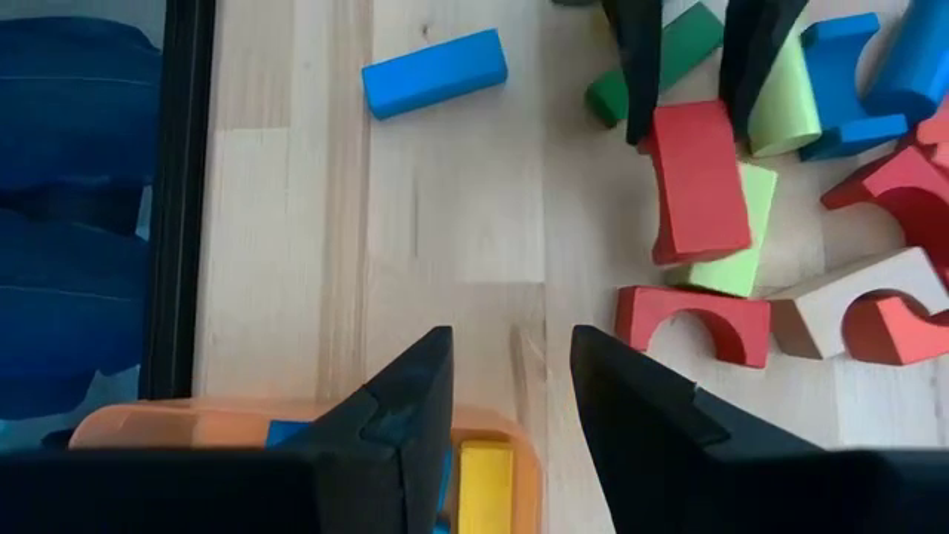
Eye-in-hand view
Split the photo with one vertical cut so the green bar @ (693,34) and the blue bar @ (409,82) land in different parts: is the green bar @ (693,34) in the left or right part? Right.
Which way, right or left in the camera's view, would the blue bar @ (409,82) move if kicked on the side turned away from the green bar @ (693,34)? Right.
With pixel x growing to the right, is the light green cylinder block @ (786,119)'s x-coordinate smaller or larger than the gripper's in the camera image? Larger.
